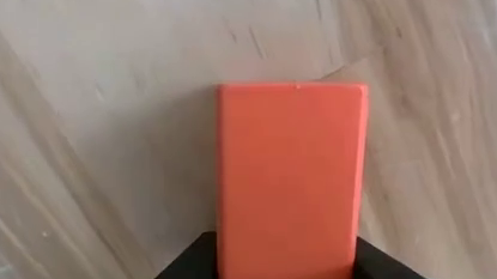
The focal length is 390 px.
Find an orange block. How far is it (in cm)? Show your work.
Location: (292, 125)
Opposite edges: (219, 219), (357, 219)
Span in the image = 357 − 219 = 138 px
Actual span ≈ 2.8 cm
Depth = focal length × actual span ÷ span in the image = 390 × 2.8 ÷ 138 = 7.9 cm
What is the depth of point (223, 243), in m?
0.080
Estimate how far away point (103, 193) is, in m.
0.113
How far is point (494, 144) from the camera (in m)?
0.108
